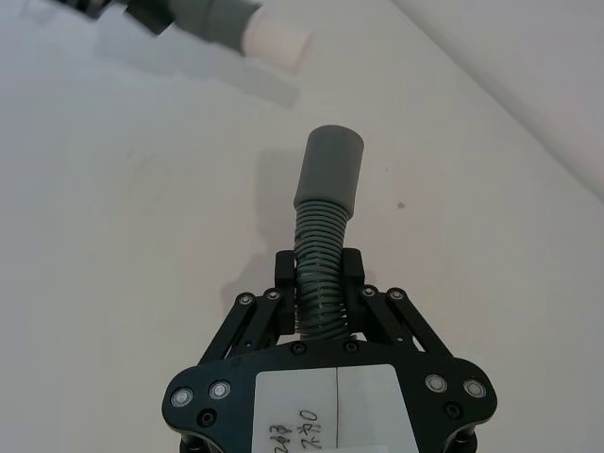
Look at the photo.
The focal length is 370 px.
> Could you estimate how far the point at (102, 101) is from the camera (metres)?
0.233
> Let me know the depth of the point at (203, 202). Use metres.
0.212
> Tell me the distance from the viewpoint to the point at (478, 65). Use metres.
0.278
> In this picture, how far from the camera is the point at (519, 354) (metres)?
0.195
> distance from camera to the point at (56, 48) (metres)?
0.246
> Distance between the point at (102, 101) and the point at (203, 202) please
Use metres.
0.098
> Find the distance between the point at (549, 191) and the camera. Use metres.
0.240
